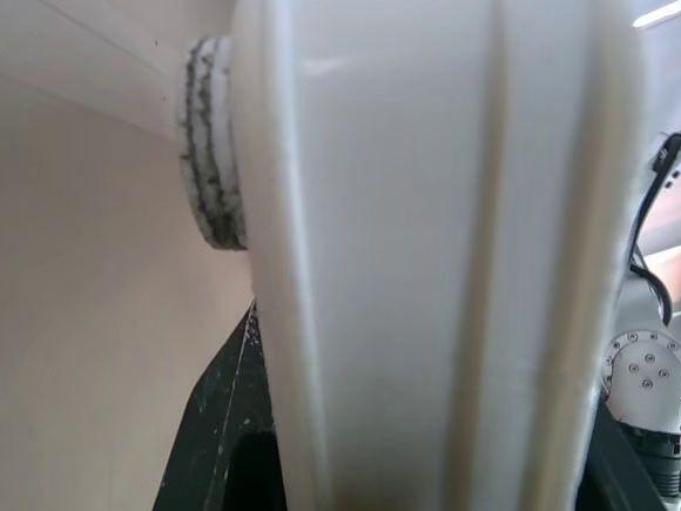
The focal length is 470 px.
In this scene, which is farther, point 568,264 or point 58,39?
point 58,39

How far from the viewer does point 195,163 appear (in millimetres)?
57

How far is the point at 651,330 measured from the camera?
0.309 metres

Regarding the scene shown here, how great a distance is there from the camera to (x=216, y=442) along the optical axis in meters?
0.061

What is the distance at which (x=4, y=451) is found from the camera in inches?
4.12

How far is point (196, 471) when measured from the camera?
0.058m

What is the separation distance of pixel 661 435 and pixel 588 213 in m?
0.321

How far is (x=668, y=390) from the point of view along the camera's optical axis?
11.70 inches

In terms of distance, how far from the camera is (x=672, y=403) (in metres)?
0.295

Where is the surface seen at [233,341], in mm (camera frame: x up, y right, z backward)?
(-14, -17, -74)

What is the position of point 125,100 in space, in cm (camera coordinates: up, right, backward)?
(6.9, -9.5, -20.1)

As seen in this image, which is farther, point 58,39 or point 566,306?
point 58,39

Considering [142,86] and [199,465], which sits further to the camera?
[142,86]

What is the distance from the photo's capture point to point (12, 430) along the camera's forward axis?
0.354ft

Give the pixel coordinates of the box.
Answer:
(422,242)

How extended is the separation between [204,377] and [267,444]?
1.5cm

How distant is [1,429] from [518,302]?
0.119 meters
